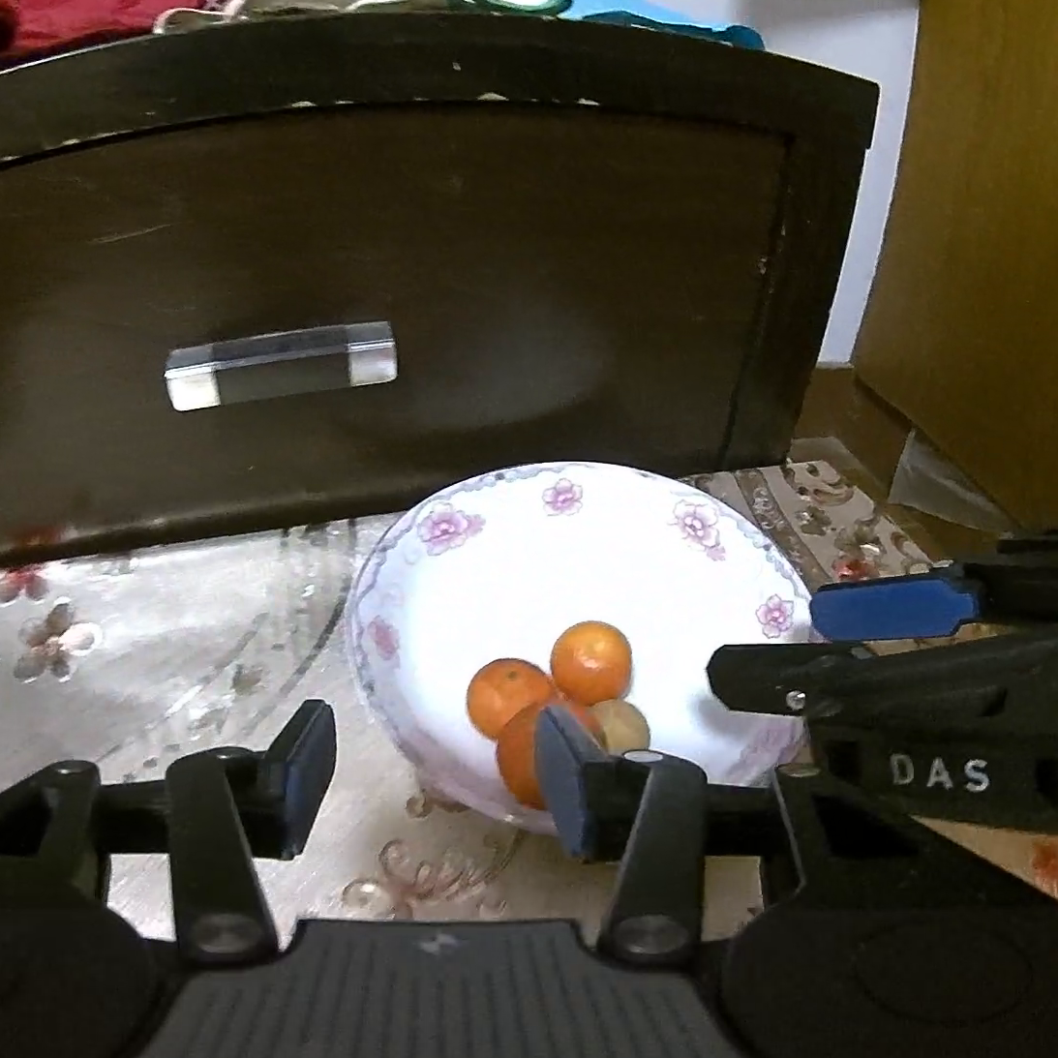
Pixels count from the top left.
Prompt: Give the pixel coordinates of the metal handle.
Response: x=280, y=363

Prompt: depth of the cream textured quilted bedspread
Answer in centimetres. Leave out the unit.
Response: no cream textured quilted bedspread in view

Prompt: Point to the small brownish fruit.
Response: x=623, y=725

